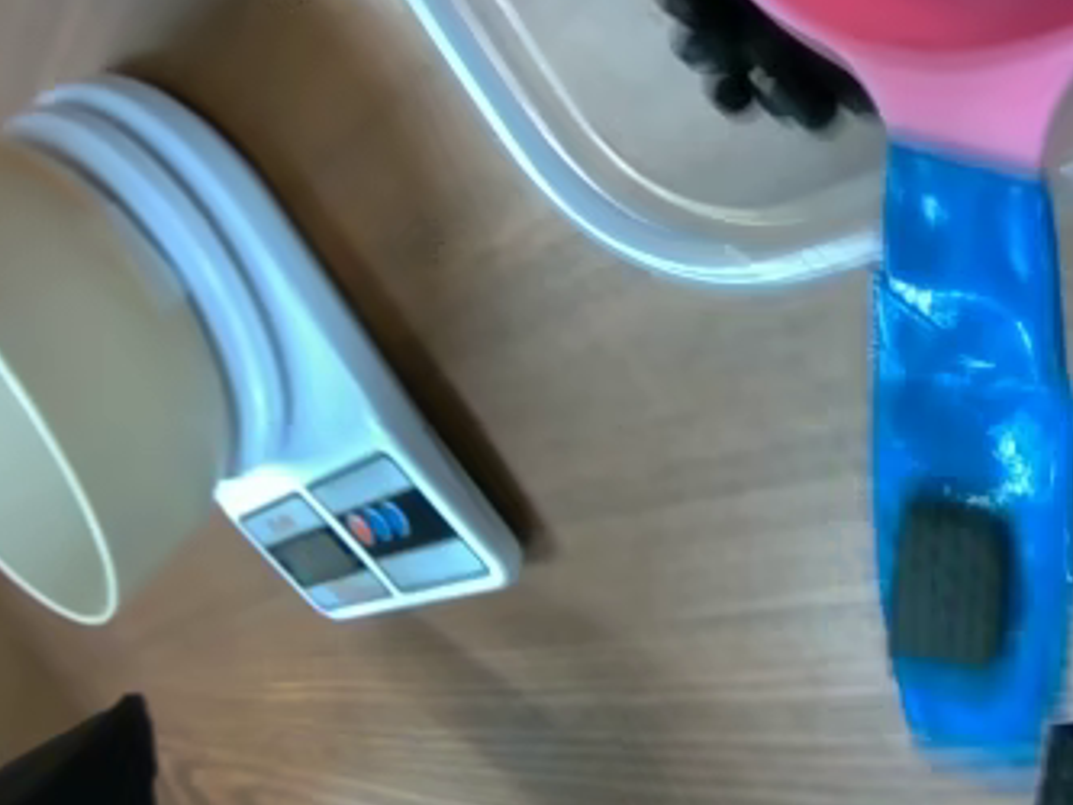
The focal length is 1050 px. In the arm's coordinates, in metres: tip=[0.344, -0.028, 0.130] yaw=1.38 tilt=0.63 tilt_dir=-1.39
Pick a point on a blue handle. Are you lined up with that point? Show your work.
Blue handle: pixel (977, 413)
Where the gripper would land if lowered straight down: (849, 458)
Gap right in the image ≈ 0.014 m
Gap up in the image ≈ 0.012 m
Image right, in the arm's axes = (cos(yaw), sin(yaw)) = (cos(1.38), sin(1.38)) = (0.190, 0.982)
Image up, in the arm's axes = (-sin(yaw), cos(yaw)) = (-0.982, 0.190)
Move = gap right × image right + gap up × image up = 0.014 × (0.190, 0.982) + 0.012 × (-0.982, 0.190) = (-0.009, 0.016) m
Target = tip + move = (0.344, -0.028) + (-0.009, 0.016) = (0.335, -0.012) m
Length of the move = √((-0.009)² + 0.016²) = 0.018 m
Lined up (within 0.02 m)? 0.018 < 0.02, so yes
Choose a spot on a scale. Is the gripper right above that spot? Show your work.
Scale: pixel (346, 494)
Where the gripper would land if lowered straight down: (849, 458)
Gap right in the image ≈ -0.200 m
Gap up in the image ≈ -0.168 m
Image right, in the arm's axes = (cos(yaw), sin(yaw)) = (cos(1.38), sin(1.38)) = (0.190, 0.982)
Image up, in the arm's axes = (-sin(yaw), cos(yaw)) = (-0.982, 0.190)
Move = gap right × image right + gap up × image up = -0.200 × (0.190, 0.982) + (-0.168) × (-0.982, 0.190) = (0.127, -0.228) m
Target = tip + move = (0.344, -0.028) + (0.127, -0.228) = (0.471, -0.256) m
Length of the move = √(0.127² + (-0.228)²) = 0.261 m
Lined up (within 0.02 m)? 0.261 ≥ 0.02, so no
